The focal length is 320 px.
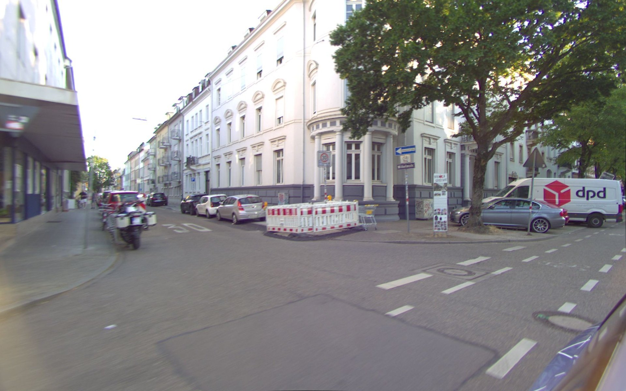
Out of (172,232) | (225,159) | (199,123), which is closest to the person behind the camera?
(172,232)

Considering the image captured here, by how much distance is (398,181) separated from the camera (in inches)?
732

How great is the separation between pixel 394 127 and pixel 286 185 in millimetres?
7140

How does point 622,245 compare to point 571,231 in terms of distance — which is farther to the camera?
point 571,231

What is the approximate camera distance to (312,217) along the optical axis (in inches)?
482

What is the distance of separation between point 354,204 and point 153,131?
54.5 metres

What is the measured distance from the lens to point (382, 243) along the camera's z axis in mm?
10414

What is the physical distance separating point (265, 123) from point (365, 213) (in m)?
11.8

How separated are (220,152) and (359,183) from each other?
17737 mm

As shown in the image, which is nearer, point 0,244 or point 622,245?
point 0,244

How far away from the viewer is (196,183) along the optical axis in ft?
119

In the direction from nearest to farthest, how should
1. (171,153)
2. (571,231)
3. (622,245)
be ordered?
(622,245)
(571,231)
(171,153)

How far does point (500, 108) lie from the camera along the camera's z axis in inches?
578

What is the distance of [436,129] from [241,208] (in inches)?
501

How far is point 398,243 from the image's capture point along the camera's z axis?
410 inches

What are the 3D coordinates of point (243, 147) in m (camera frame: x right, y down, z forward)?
(-5.08, -3.30, 25.25)

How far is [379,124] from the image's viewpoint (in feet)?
53.9

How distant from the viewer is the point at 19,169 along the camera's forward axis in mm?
10934

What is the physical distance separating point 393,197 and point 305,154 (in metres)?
5.71

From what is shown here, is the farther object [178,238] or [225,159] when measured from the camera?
[225,159]

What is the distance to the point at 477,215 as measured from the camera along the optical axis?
1297cm

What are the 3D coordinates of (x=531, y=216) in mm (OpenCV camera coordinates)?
(9441, 991, 13711)

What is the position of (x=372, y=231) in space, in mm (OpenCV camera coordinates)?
(2490, 1474, 12607)
